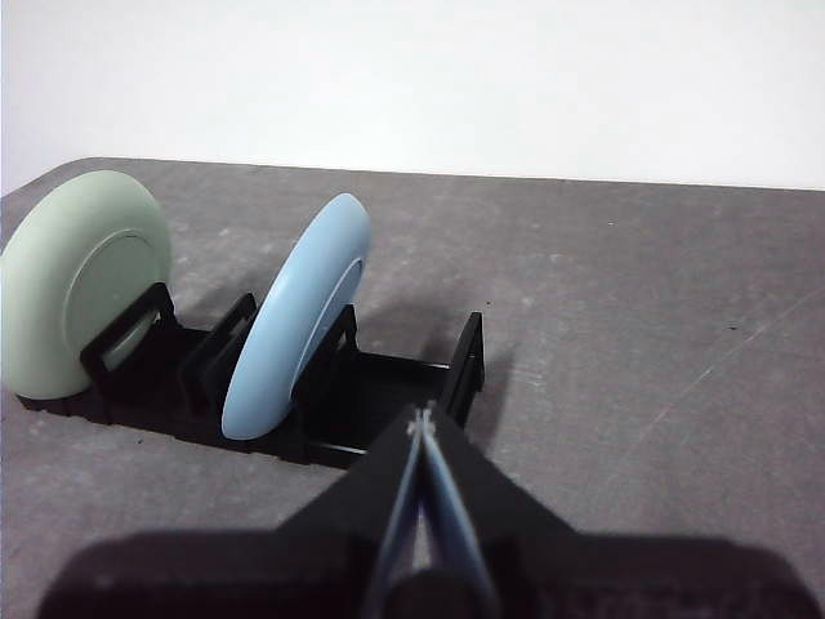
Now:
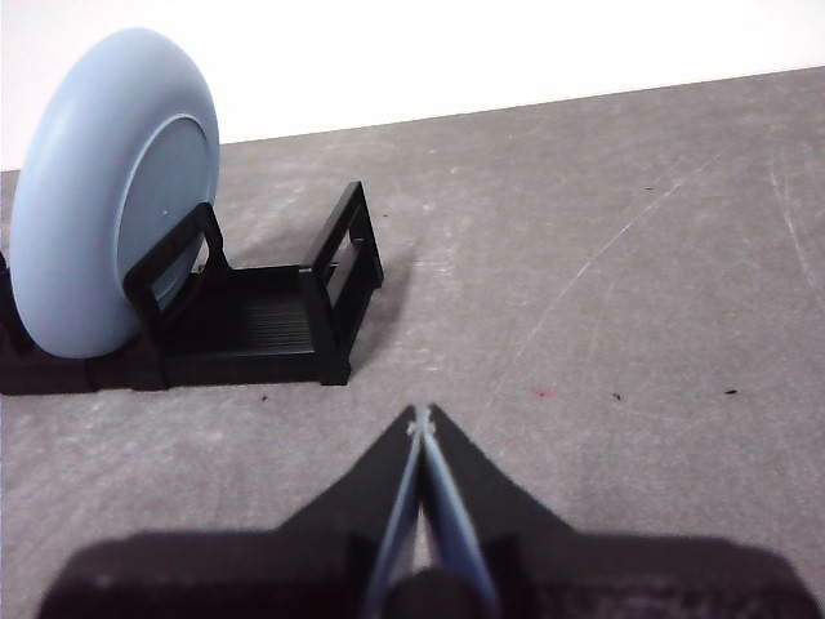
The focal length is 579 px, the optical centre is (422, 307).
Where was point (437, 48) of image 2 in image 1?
[554, 118]
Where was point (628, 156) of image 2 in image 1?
[720, 279]
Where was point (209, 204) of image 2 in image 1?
[352, 305]
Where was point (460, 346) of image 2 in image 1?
[547, 477]
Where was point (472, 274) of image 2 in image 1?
[562, 395]
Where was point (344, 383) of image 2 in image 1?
hidden
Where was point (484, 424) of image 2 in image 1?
hidden
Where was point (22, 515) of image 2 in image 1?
hidden
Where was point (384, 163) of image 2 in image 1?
[490, 232]
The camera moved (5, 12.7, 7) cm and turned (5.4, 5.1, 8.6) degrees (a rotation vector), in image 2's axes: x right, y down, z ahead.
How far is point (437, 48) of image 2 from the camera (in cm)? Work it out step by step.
Same point in image 1: (554, 118)
Lens distortion: small
Corrected for the turn = (554, 118) rotated by (-5.4, -5.1, -8.6) degrees = (474, 166)
Shift in y = 166 - 48 = 118 px
Pixels from centre = 166 - 307 = -141 px
Depth = (focal length * move down - pixels from centre * move ahead) / shift = (579 * 12.7 - (-141) * 7) / 118 = (7353.3 - (-987)) / 118 = 8340.3 / 118 = 70.7 cm
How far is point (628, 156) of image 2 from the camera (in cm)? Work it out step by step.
Same point in image 1: (720, 279)
Lens distortion: small
Corrected for the turn = (720, 279) rotated by (-5.4, -5.1, -8.6) degrees = (654, 295)
Shift in y = 295 - 156 = 139 px
Pixels from centre = 295 - 307 = -12 px
Depth = (focal length * move down - pixels from centre * move ahead) / shift = (579 * 12.7 - (-12) * 7) / 139 = (7353.3 - (-84)) / 139 = 7437.3 / 139 = 53.5 cm
